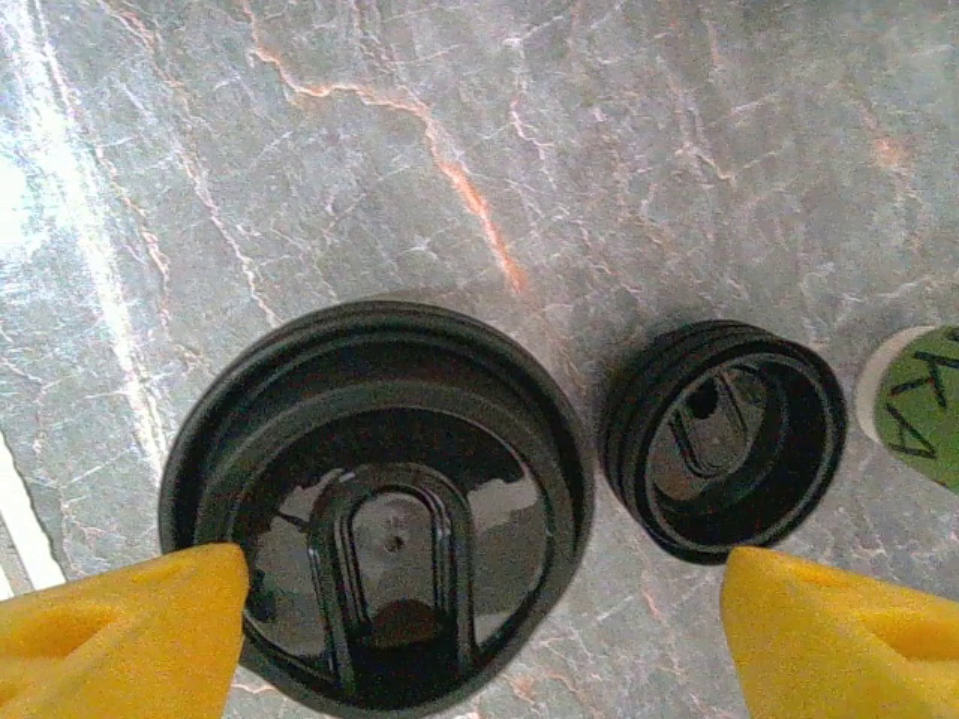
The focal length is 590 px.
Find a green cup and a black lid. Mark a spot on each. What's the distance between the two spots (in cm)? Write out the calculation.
Green cup: pixel (907, 388), depth ≈ 24.3 cm
Black lid: pixel (724, 430), depth ≈ 22.6 cm
Gap across the image ≈ 8.5 cm
Depth gap = 24.3 − 22.6 = 1.7 cm
Distance = √(gap across the image² + depth gap²) = √(8.5² + 1.7²) = 8.7 cm
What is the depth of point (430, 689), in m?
0.117
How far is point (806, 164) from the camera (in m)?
0.239
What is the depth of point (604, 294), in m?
0.235
